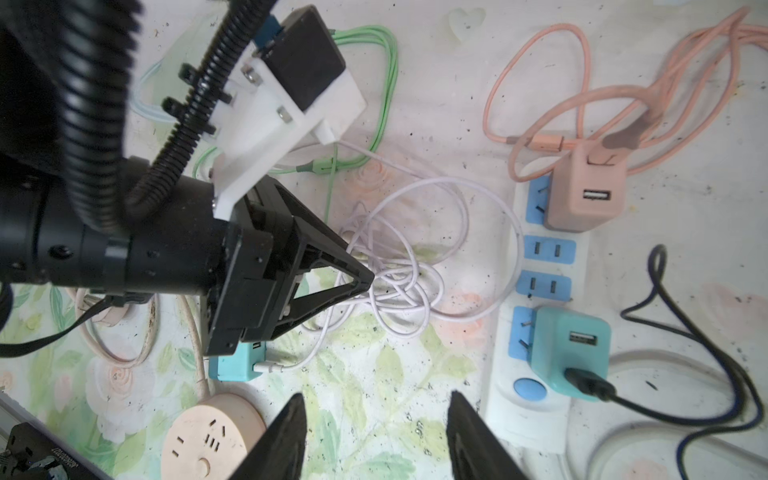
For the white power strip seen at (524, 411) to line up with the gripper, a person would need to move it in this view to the left.
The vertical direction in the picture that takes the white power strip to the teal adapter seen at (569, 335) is up.
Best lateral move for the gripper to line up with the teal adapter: right.
